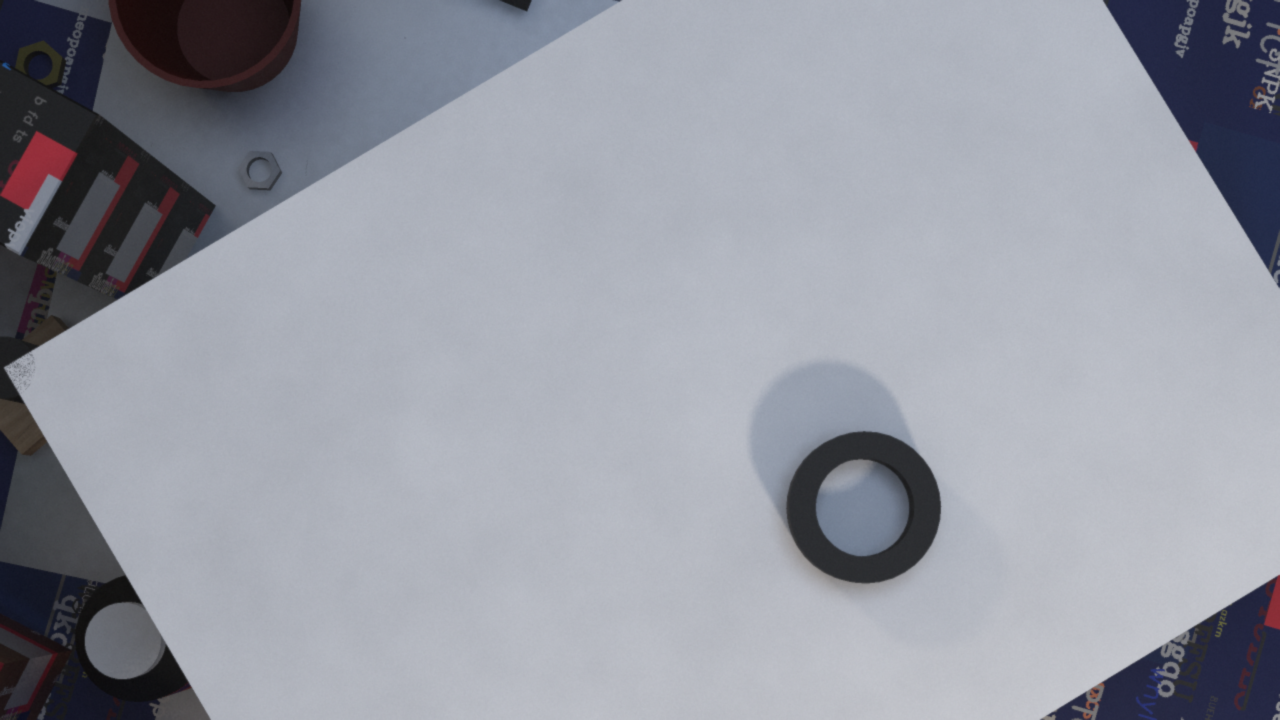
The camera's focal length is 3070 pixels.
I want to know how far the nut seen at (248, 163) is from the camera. About 134.1 centimeters.
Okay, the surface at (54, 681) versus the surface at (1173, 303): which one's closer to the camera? The surface at (1173, 303).
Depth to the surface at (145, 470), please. About 101.8 centimeters.
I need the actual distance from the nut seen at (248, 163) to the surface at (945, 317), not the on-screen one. About 42.7 centimeters.
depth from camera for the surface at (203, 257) About 102.2 centimeters.
